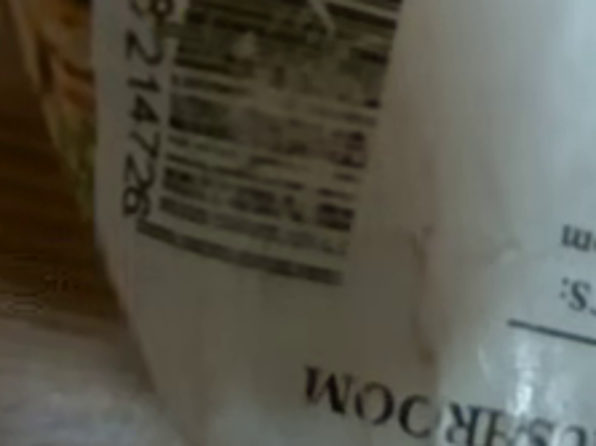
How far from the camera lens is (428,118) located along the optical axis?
0.063 meters

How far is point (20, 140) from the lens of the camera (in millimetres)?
143

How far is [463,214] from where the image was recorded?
6.3cm

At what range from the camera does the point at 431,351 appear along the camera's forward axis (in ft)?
0.210

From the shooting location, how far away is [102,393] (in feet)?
0.519
